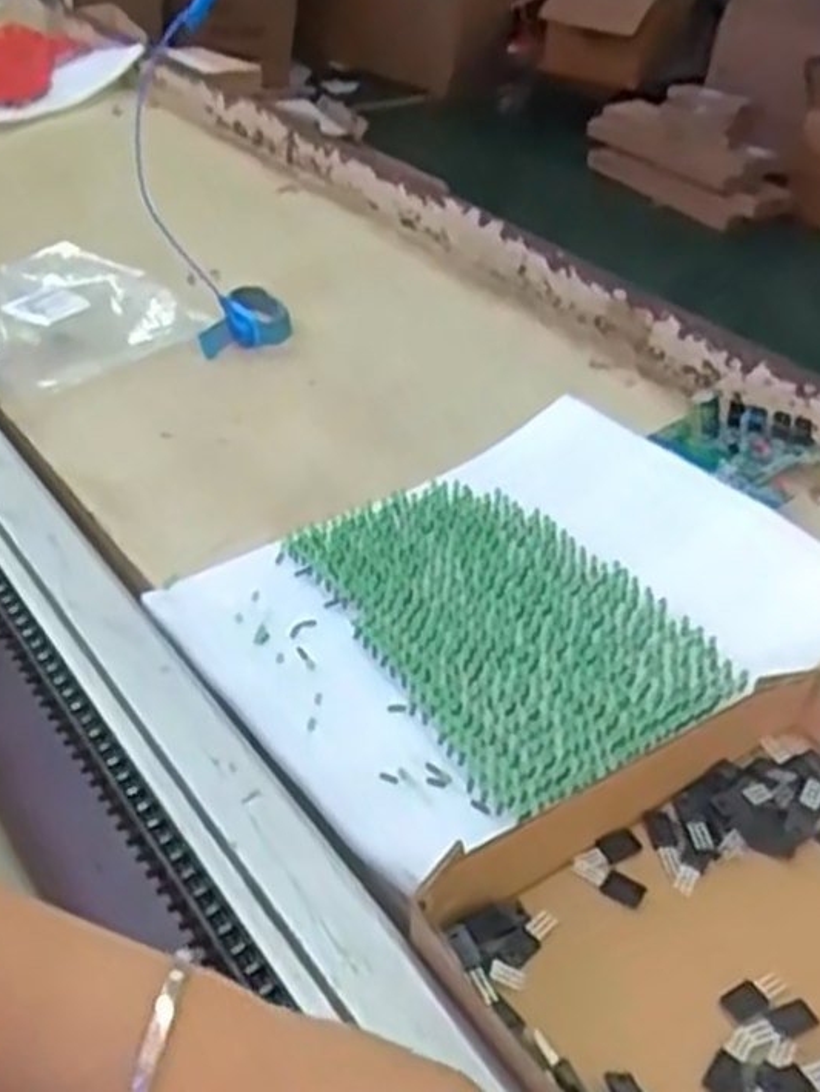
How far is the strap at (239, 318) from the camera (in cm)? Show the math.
Edges: (198, 335), (290, 315)
True size ≈ 6.8 cm
Size in the image = √((290 - 198)² + (335 - 315)²) = 94 px
Focal length ≈ 1180 px
Distance from the camera = focal length × true size / size in the image = 1180 × 6.8 / 94 = 85.4 cm
